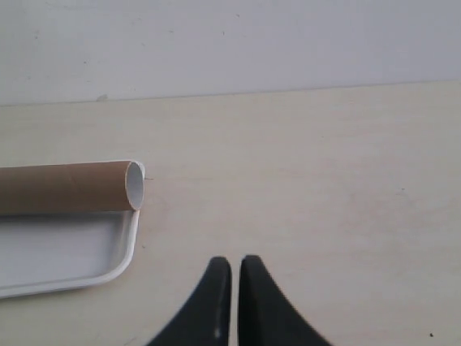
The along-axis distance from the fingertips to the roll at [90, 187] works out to 240 millimetres.
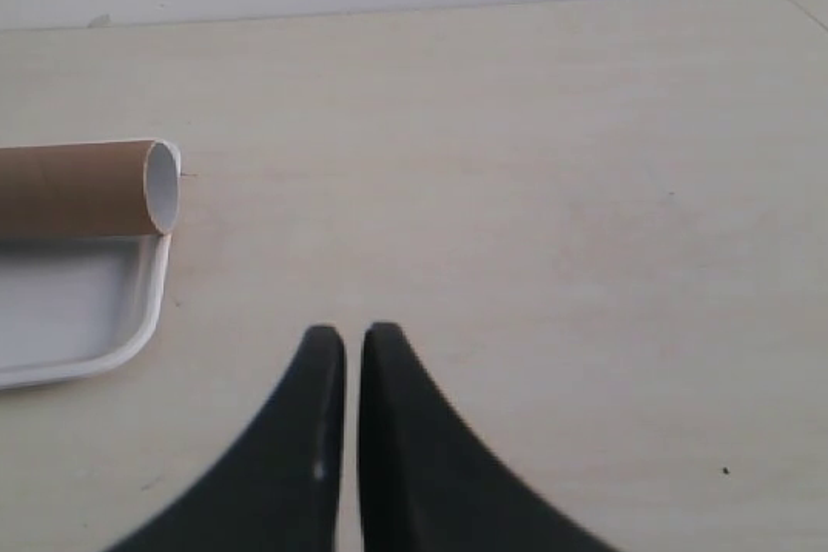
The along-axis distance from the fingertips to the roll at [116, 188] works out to 237 millimetres.
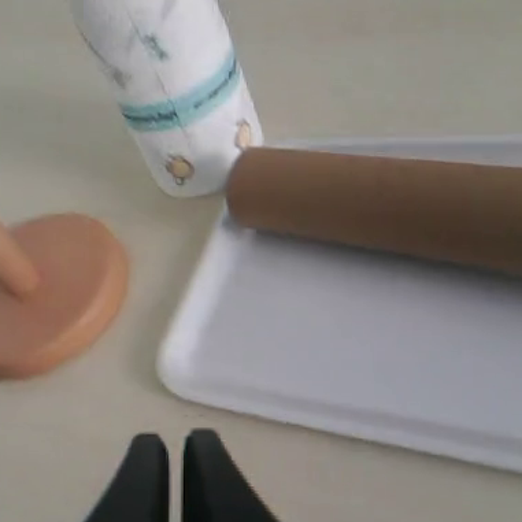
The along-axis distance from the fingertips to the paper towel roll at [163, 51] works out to 288 millimetres.
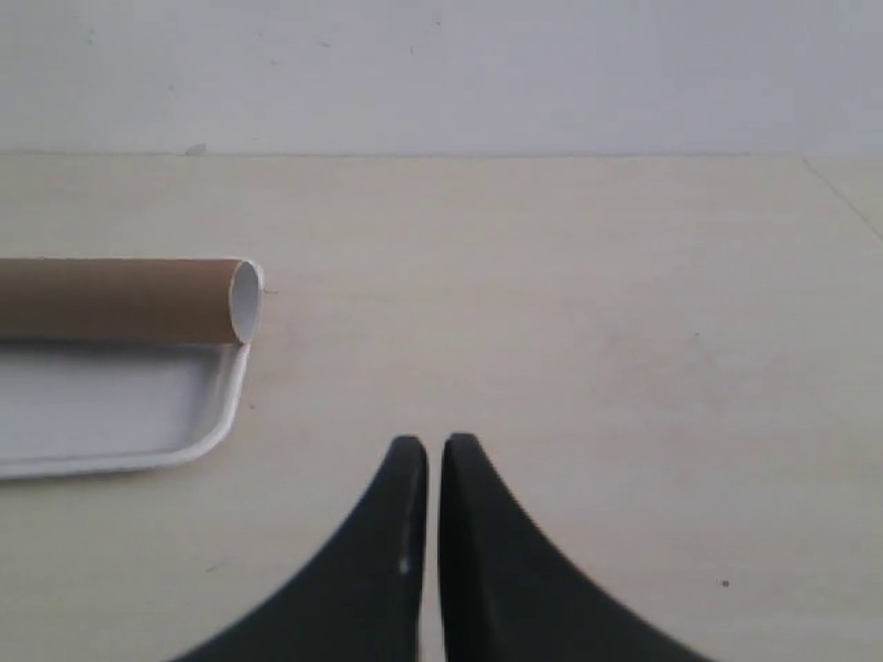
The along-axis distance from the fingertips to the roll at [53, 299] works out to 246 millimetres.
